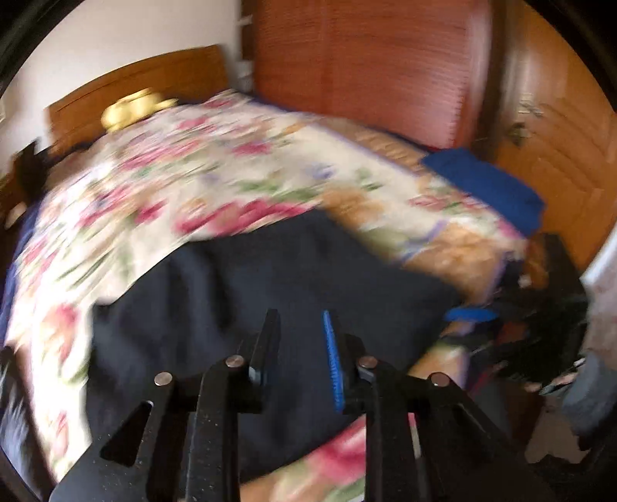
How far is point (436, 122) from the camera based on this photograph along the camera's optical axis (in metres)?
0.62

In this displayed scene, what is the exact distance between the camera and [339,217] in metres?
0.44

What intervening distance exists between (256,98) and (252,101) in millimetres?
38

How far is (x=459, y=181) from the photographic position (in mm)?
463

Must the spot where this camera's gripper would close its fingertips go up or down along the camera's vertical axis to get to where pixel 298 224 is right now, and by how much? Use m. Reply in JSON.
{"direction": "up", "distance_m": 0.093}

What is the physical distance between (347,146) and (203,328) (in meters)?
0.60

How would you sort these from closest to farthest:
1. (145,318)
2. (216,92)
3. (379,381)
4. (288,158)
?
(379,381), (145,318), (288,158), (216,92)

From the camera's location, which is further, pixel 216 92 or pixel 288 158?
pixel 216 92

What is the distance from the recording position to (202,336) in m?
0.25

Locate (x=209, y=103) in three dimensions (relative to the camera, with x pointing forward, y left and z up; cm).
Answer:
(119.0, 59.9, 99.2)

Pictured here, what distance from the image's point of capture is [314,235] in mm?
383

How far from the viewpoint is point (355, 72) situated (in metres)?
0.74

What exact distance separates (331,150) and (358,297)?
0.49m

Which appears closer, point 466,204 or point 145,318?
point 145,318

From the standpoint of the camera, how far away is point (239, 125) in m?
0.83

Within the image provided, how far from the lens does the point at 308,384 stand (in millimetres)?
205

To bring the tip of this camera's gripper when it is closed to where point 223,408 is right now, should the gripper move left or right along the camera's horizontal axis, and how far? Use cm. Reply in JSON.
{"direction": "left", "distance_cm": 2.2}

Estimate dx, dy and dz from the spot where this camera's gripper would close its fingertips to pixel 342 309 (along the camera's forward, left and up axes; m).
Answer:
(0.149, -0.048, -0.026)

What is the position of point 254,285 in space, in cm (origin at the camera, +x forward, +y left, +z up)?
(32.1, 6.7, -3.5)

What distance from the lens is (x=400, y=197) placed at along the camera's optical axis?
49.3 centimetres

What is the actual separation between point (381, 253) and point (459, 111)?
2.030 feet

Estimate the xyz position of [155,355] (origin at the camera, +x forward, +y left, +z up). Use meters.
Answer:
(0.225, 0.174, -0.114)

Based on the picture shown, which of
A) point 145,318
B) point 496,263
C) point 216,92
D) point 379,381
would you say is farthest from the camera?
point 216,92

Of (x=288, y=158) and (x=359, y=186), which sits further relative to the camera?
(x=288, y=158)

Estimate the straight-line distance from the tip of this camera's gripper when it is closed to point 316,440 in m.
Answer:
0.14

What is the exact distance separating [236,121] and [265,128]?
0.22 meters

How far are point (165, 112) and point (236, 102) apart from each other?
444 millimetres
